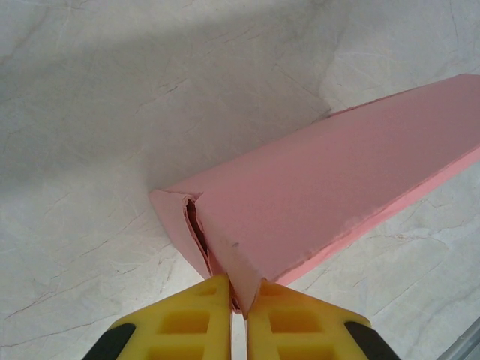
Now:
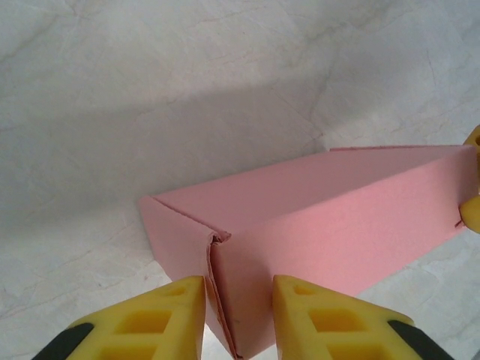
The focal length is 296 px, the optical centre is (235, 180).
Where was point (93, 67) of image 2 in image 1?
[91, 60]
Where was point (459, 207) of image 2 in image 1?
moved
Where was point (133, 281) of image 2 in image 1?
[148, 266]
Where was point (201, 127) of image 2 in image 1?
[204, 112]
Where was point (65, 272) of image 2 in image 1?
[86, 261]
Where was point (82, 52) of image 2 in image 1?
[78, 46]
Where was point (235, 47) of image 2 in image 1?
[235, 23]
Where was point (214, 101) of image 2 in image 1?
[216, 84]
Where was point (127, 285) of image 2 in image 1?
[143, 269]
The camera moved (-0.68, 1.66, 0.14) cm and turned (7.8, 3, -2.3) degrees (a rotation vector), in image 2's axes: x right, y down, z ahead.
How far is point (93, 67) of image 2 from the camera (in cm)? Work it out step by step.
Match in image 1: (91, 60)
Lens distortion: small
Without the rotation = (91, 60) rotated by (-7.8, -3, 2.3) degrees = (83, 96)
Disparity in y = 96 - 67 = 29 px
Pixels from centre = 96 - 180 = -84 px
Depth = (focal length * move down - pixels from centre * move ahead) / disparity = (296 * 1.66 - (-84) * 0.14) / 29 = (491.36 - (-11.76)) / 29 = 503.12 / 29 = 17.3 cm
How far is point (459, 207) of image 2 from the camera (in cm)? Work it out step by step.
Match in image 1: it moved, so can't triangulate
Depth: about 14.5 cm
